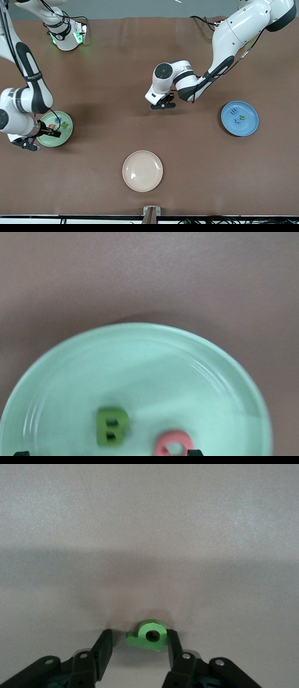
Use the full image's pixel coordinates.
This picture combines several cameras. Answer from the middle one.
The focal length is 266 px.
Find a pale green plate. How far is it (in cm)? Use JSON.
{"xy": [138, 372], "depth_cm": 20.1}
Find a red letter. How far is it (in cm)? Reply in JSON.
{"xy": [173, 449], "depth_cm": 21.8}
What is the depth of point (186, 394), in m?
0.21
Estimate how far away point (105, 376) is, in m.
0.20
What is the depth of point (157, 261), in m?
0.18
